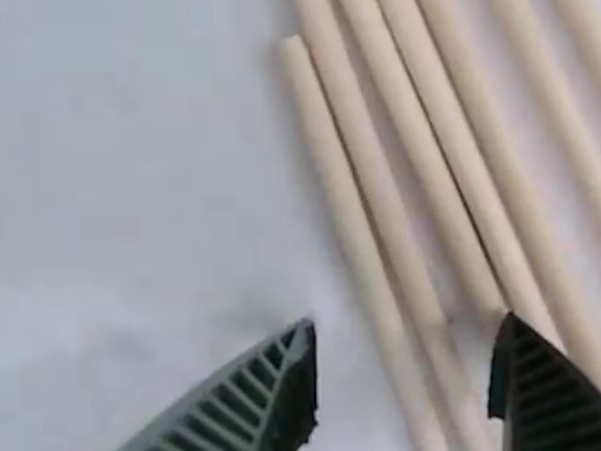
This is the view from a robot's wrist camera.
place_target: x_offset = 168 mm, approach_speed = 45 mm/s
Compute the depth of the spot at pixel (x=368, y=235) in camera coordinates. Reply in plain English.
The depth is 0.141 m.
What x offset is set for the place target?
The x offset for the place target is 168 mm.
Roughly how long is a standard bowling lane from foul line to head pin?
It's 60 feet, or about 18.3 metres, from the foul line to the head pin.
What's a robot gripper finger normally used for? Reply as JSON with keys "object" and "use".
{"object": "gripper finger", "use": "grasping and holding objects"}
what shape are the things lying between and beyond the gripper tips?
Long, thin, straight rods
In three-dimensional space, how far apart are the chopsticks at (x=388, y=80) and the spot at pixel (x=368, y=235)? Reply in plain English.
Approximately 0.032 m.
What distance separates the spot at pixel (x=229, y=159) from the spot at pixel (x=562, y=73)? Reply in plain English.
0.069 m or so.
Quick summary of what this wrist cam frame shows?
Several thin, pale wooden sticks lie side by side on a light surface, with the tips of two dark ribbed gripper fingers at the bottom edge.
